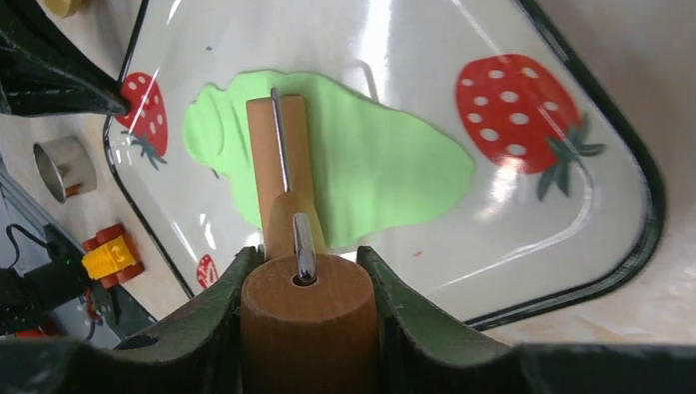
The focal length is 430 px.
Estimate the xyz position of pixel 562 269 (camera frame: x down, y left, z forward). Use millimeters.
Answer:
(30, -90, 185)

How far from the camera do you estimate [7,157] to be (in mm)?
661

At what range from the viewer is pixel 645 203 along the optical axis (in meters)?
0.159

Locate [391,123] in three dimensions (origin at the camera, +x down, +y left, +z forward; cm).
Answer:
(-3.5, -2.1, 20.8)

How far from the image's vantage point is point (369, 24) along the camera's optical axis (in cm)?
19.6

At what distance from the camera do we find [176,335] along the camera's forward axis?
7.1 centimetres

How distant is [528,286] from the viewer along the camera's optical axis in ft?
0.648

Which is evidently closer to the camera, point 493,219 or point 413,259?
point 493,219

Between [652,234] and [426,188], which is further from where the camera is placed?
[426,188]

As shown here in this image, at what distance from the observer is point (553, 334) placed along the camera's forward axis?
0.202m

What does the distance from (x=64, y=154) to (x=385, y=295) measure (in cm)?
46.7

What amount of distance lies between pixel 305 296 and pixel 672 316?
0.154 metres

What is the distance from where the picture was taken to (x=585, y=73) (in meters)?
0.155

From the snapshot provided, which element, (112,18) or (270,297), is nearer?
(270,297)

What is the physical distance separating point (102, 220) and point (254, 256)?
1.492 feet

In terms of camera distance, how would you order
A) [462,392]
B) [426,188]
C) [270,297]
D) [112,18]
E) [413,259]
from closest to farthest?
[462,392] < [270,297] < [426,188] < [413,259] < [112,18]

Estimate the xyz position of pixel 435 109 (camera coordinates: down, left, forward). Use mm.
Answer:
(-39, -38, 192)

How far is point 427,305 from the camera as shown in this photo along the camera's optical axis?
0.094 metres

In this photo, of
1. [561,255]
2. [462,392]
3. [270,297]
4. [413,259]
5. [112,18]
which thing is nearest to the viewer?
[462,392]

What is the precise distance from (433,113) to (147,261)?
1.273 feet

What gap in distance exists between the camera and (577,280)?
0.602ft

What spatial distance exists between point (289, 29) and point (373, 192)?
0.096m

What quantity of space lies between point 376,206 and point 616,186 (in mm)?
109
